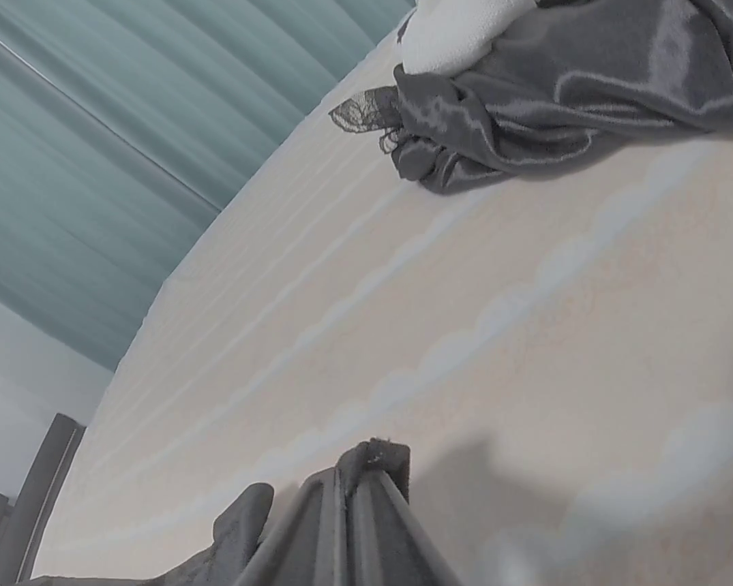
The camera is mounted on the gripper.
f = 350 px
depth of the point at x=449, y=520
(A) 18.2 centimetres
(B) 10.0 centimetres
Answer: B
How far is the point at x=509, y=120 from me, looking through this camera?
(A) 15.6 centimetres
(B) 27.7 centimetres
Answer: A
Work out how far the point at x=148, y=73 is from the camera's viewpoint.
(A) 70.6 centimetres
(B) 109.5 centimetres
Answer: B
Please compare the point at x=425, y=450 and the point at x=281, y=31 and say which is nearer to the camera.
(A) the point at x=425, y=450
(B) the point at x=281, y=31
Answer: A
